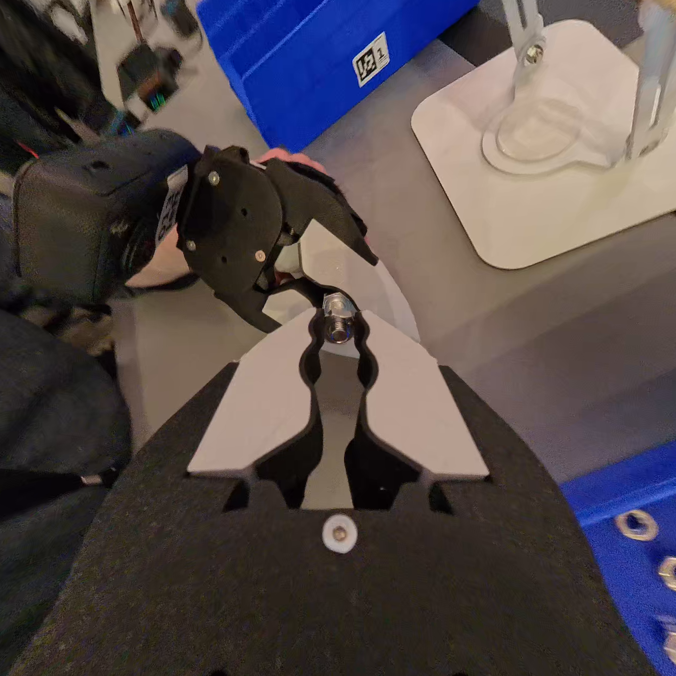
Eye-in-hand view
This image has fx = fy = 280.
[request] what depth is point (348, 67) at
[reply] approx. 31.1cm
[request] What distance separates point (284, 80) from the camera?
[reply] approx. 29.2cm
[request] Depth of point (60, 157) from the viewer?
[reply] approx. 8.2cm
